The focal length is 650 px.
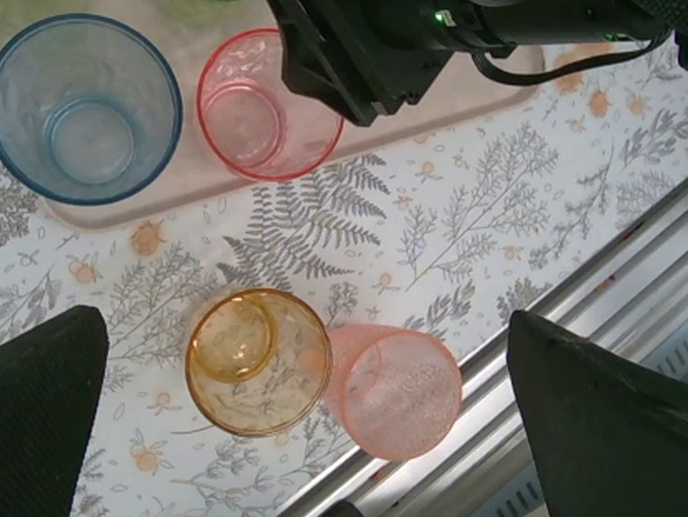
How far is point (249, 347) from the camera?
1.471 ft

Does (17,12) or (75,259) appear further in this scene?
(75,259)

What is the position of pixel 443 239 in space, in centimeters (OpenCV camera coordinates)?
(7.5, -1.5, 49.9)

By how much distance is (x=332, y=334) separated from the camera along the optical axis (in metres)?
0.456

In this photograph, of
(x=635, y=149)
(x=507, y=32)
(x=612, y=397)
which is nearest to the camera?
(x=612, y=397)

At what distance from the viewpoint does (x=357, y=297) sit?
47.7 cm

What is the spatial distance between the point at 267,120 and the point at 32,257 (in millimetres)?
177

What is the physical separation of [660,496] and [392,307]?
1.309 ft

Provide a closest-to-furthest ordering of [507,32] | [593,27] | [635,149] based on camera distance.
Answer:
[593,27]
[507,32]
[635,149]

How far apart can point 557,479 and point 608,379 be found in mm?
30

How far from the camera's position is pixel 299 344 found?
41.9 cm

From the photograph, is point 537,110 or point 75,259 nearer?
point 75,259

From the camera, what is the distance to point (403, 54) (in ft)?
0.930

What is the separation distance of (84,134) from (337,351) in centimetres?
20.8

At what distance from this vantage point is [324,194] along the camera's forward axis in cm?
46.4

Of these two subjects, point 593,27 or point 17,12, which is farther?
point 17,12

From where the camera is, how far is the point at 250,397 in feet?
1.402

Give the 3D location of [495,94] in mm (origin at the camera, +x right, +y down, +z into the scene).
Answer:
(115, -126, 505)

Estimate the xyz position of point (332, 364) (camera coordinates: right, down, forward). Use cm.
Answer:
(-0.7, 6.1, 37.8)

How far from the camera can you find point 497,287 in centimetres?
51.8

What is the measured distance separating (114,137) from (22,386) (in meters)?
0.331

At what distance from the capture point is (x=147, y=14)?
41.2 cm

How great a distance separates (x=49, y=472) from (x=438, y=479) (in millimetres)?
435
